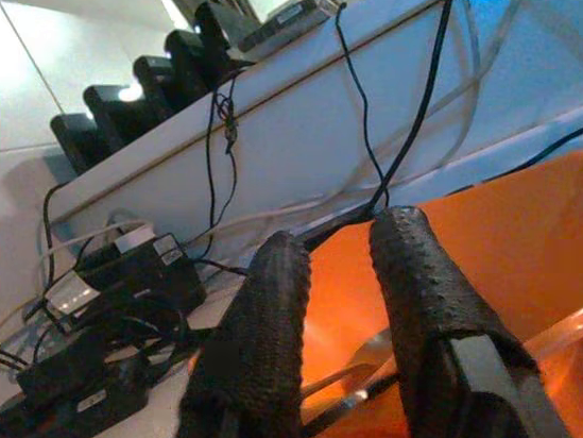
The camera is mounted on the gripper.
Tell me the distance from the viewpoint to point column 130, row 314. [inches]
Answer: 20.5
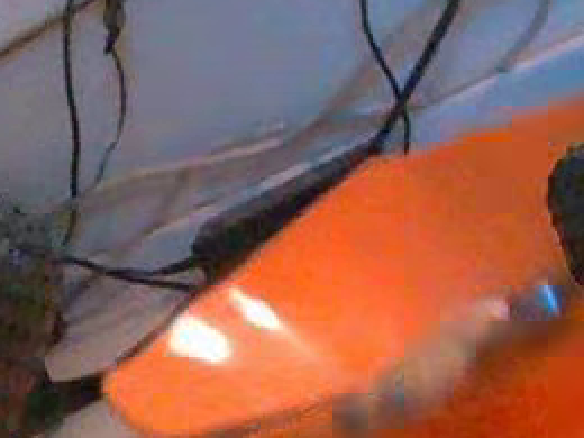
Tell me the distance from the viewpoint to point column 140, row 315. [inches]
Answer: 23.1
